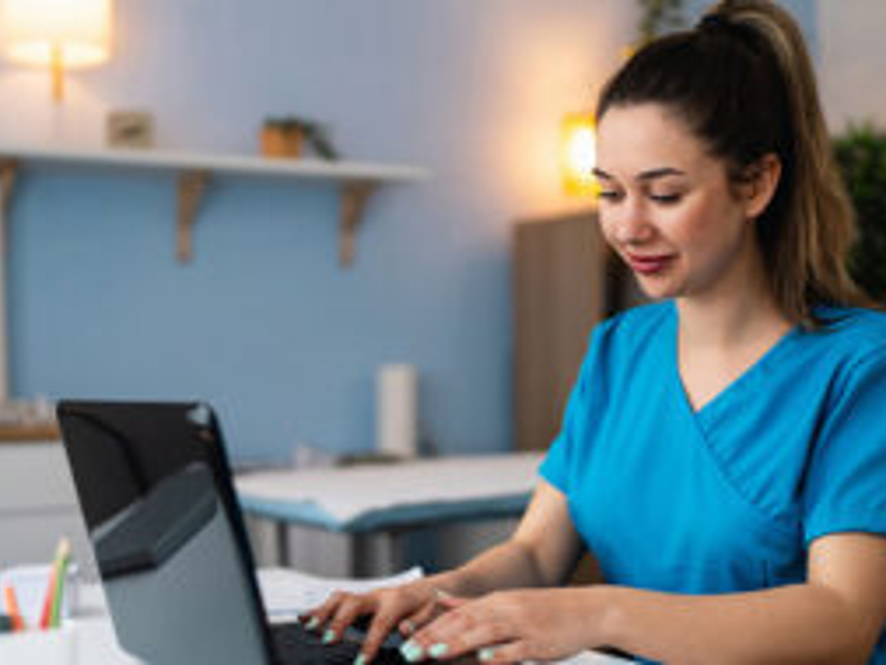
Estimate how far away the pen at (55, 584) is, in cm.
114.1
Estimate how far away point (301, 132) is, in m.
3.900
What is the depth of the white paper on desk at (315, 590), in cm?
150.7
